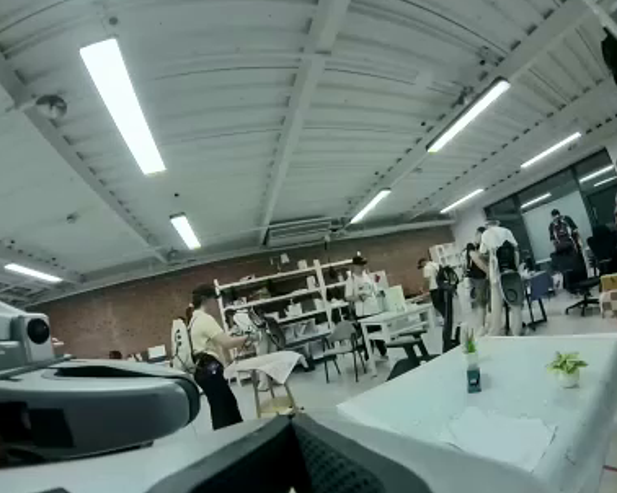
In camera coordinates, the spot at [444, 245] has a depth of 537 cm.
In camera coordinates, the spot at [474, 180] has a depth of 442 cm.
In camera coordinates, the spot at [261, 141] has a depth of 259 cm.
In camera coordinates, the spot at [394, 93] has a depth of 233 cm.
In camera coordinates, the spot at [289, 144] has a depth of 251 cm.
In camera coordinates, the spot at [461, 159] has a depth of 390 cm.
